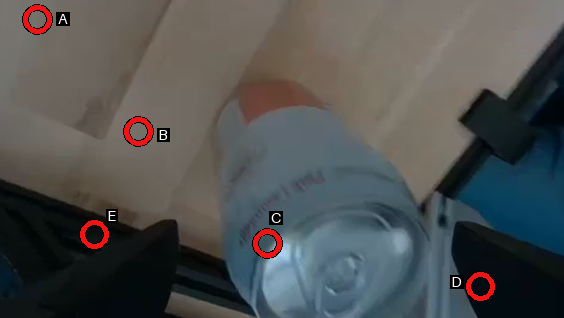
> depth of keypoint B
0.207 m
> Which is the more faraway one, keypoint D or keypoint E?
keypoint E
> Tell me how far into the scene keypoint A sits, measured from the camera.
0.176 m
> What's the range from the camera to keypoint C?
0.111 m
